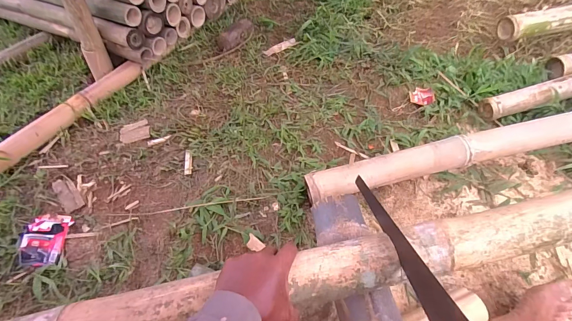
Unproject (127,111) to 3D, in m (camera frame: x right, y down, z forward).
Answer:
(-0.510, -0.156, 1.045)

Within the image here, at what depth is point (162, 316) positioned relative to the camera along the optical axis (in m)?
0.435

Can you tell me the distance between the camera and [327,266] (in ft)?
1.511

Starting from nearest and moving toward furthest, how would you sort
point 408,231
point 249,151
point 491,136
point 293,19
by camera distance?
point 408,231
point 491,136
point 249,151
point 293,19

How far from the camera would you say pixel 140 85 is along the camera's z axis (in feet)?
3.709

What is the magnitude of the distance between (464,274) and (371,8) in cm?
125.8

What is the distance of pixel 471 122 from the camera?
1.041 m

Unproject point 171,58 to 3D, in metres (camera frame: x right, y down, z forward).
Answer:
(-0.444, -0.396, 1.255)

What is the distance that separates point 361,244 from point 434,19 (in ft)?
4.609

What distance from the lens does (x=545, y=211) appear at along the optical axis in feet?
1.638

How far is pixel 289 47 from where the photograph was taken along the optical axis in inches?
51.01

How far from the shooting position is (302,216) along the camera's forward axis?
0.777 meters

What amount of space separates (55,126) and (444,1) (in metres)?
1.757

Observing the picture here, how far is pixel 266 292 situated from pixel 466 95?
1.016 m

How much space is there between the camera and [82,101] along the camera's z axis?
41.00 inches

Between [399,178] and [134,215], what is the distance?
0.644 metres

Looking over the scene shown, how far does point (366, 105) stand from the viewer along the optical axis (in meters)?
1.069

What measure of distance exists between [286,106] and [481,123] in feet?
2.032

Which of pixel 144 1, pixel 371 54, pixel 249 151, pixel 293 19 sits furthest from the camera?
pixel 293 19

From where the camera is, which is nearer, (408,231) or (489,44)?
(408,231)

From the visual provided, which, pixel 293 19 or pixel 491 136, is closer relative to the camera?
pixel 491 136

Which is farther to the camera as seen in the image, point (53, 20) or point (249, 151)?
point (53, 20)

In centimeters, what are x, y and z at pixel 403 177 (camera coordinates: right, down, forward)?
(28.2, 4.1, 78.1)
